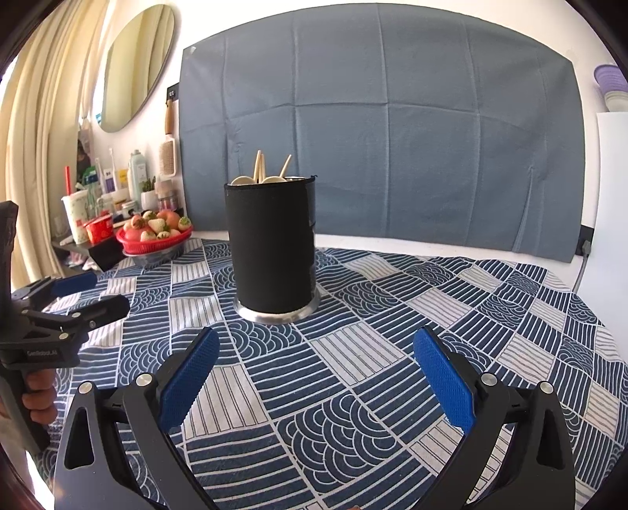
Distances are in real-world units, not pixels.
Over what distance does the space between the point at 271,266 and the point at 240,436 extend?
0.172m

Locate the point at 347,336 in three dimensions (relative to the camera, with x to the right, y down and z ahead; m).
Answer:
(0.037, 0.082, 0.256)

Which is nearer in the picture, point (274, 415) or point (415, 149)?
point (274, 415)

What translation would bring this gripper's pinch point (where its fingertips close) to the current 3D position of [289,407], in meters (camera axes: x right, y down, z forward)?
(-0.021, 0.084, 0.043)

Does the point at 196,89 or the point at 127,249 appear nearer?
the point at 127,249

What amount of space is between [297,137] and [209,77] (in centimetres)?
34.0

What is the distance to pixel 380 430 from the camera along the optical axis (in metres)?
0.147

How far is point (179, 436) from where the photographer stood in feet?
0.431

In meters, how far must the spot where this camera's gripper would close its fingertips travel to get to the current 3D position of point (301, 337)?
0.136

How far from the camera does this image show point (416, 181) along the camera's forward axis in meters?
0.463

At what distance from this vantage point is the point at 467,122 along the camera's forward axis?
374 mm

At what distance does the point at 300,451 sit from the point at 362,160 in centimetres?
50.5

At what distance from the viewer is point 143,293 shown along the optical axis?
330 mm

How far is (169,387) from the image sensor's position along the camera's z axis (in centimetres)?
6.3

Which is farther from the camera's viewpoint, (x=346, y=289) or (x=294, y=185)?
(x=346, y=289)

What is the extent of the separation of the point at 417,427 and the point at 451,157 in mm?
492

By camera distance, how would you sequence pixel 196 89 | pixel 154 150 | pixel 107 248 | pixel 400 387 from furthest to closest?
pixel 154 150
pixel 196 89
pixel 107 248
pixel 400 387

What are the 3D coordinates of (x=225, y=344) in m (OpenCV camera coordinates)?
(-0.095, 0.091, 0.241)

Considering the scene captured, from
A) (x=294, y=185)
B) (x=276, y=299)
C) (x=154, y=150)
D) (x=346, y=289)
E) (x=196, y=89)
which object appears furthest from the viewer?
(x=154, y=150)

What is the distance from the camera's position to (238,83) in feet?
1.542

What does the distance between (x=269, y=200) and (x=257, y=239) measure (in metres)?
0.043

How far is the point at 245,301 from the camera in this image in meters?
0.285

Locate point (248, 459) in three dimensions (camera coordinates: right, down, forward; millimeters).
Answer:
(-46, 141, 124)

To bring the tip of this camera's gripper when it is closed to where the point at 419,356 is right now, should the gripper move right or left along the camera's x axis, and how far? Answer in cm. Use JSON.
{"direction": "right", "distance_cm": 5.0}

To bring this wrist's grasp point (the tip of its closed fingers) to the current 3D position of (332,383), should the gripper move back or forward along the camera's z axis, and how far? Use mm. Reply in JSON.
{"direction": "forward", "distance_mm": 67}

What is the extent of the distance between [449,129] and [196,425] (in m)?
0.615

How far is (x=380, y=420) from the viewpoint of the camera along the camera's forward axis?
15.6 centimetres
